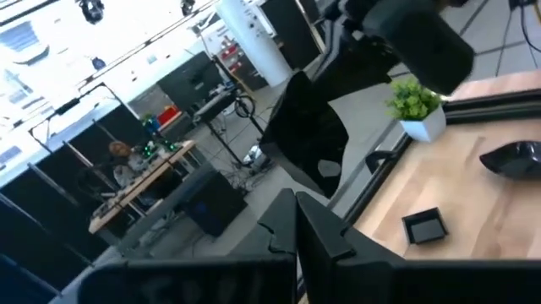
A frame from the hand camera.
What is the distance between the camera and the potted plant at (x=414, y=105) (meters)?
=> The potted plant at (x=414, y=105) sits about 0.581 meters away.
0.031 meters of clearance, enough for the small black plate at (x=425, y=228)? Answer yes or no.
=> No.
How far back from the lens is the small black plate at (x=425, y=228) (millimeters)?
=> It's roughly 457 millimeters from the lens.
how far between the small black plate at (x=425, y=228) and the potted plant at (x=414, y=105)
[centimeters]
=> Somewhere around 26.5 centimeters.
